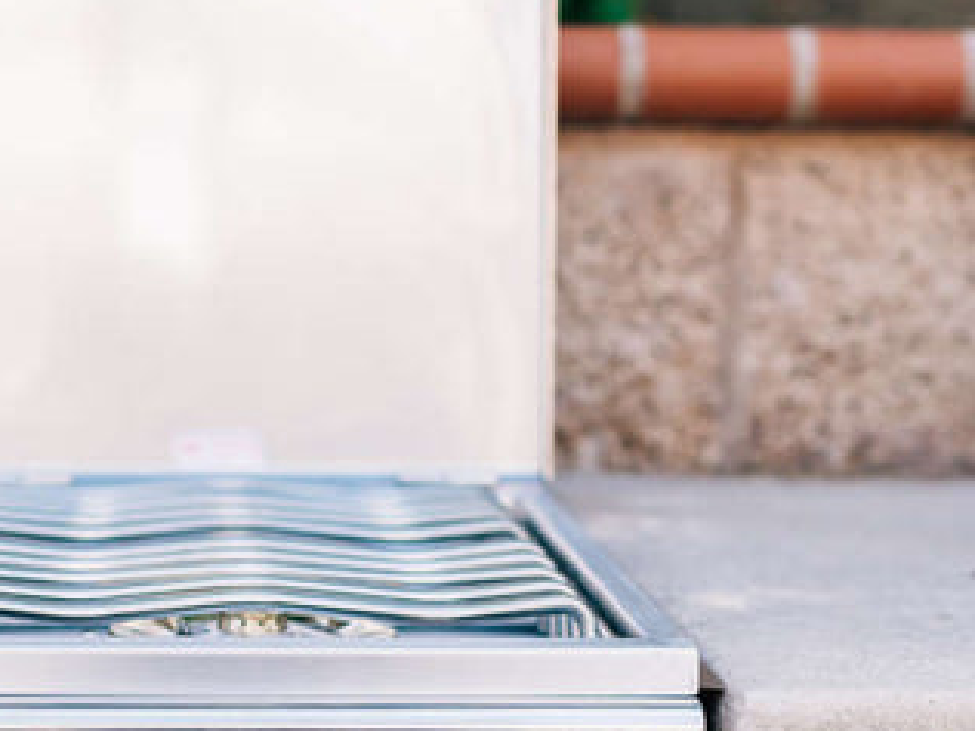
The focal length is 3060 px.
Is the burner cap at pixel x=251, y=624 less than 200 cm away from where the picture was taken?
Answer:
Yep.
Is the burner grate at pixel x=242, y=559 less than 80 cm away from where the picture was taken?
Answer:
Nope.
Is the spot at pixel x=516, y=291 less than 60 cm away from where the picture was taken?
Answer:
Nope.
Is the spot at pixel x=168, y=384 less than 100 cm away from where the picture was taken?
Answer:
Nope.
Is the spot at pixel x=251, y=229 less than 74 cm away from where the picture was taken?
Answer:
Nope.
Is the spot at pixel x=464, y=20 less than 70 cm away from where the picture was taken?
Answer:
Nope.
